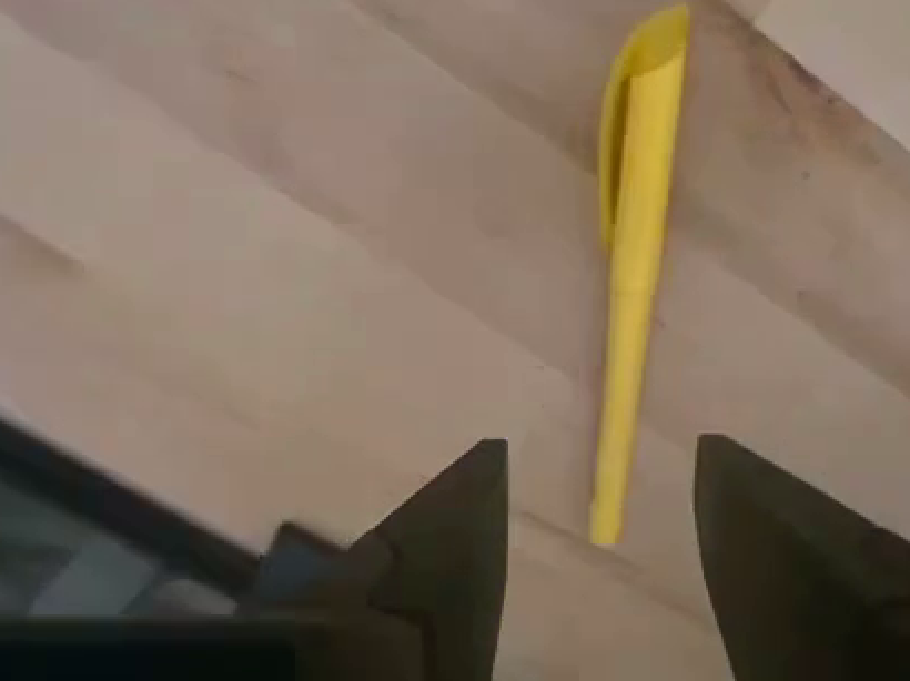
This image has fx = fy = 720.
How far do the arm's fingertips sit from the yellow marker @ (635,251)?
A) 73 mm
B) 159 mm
A) 73 mm

